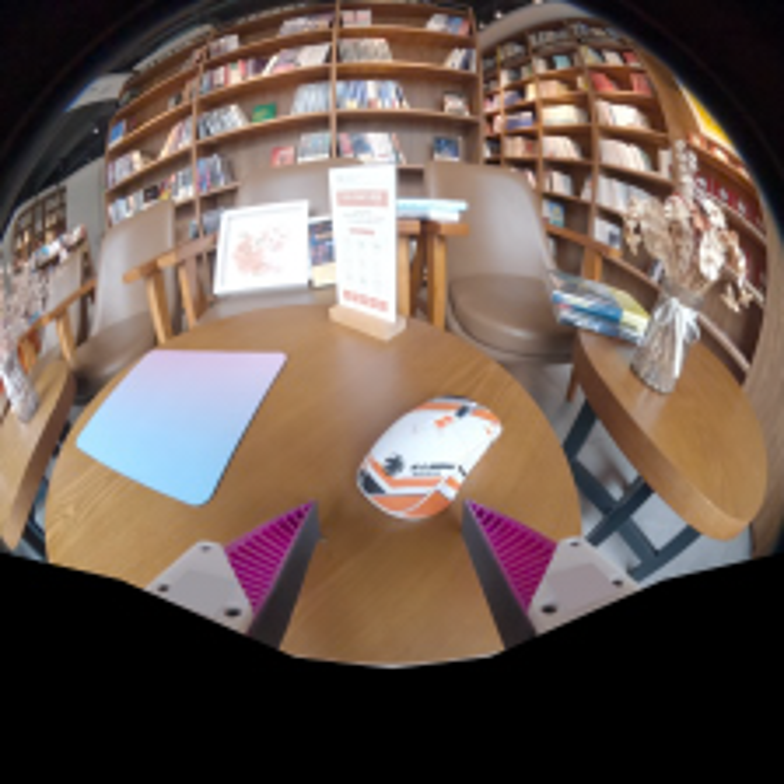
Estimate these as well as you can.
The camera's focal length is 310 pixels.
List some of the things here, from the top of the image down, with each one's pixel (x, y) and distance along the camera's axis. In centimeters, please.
1. stack of books: [351, 145]; 127.7 cm
2. white menu sign stand: [362, 197]; 29.6 cm
3. stack of books: [442, 211]; 58.8 cm
4. white framed picture: [257, 246]; 77.3 cm
5. brown leather chair: [498, 292]; 78.4 cm
6. stack of books: [575, 302]; 42.2 cm
7. pink blue mouse pad: [176, 421]; 25.6 cm
8. white orange computer mouse: [425, 456]; 20.0 cm

